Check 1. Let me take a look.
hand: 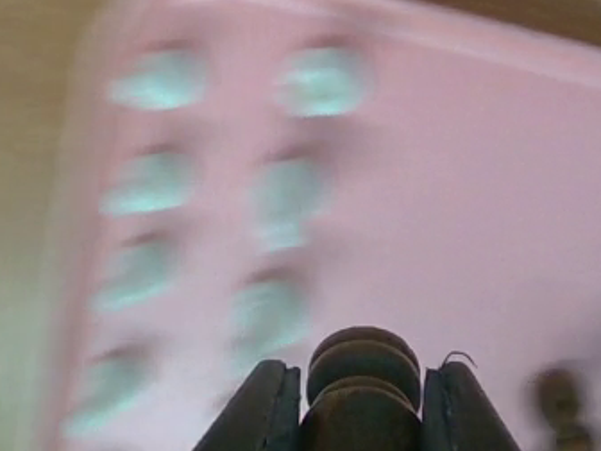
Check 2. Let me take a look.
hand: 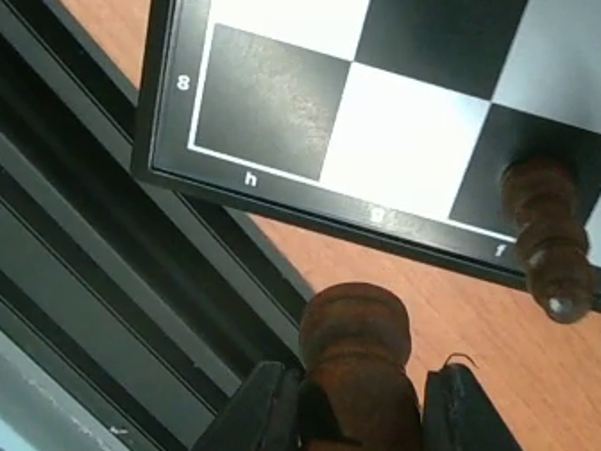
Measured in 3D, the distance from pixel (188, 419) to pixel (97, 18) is 0.139m.
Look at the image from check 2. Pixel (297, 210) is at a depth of 0.173m.
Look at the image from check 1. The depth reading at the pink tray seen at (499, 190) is 0.186m.
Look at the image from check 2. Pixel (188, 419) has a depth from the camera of 0.248m.
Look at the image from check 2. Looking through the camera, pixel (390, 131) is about 0.157m away.
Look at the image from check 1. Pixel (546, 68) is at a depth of 0.174m.
